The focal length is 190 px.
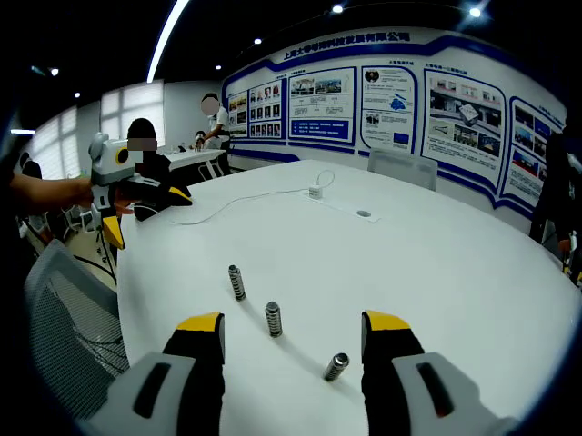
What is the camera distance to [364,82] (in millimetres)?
1674

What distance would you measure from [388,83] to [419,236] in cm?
205.5

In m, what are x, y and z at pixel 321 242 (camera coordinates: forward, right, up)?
(0.389, 0.055, -0.036)

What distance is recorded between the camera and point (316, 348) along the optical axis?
188 mm

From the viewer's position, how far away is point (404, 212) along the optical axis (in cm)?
53.3

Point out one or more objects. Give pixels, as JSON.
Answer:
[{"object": "grey mesh chair", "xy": [55, 301]}]

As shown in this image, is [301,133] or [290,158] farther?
[290,158]

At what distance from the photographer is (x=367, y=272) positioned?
1.005ft

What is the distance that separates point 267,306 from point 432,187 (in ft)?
3.641

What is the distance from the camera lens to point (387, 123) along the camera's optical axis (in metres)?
1.734

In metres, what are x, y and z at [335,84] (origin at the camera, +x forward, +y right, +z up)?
(1.931, 0.520, 1.804)

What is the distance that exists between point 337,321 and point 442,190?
208.2 centimetres

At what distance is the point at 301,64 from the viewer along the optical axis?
6.883 feet

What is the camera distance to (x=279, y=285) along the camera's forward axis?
0.281 m

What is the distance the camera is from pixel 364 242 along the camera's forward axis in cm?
38.8

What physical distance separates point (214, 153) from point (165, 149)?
2.516 metres

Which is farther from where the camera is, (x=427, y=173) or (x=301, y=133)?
(x=301, y=133)

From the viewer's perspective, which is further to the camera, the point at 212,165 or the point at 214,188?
the point at 212,165
